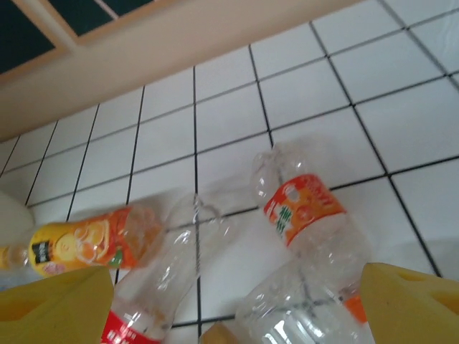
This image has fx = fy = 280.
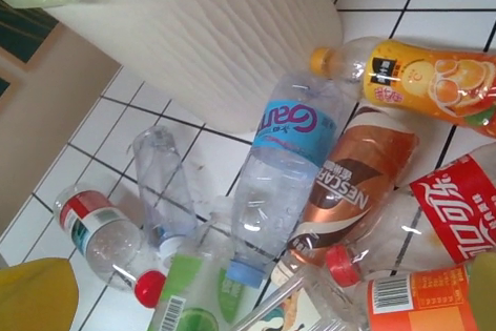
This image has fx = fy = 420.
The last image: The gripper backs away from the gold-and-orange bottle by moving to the left.
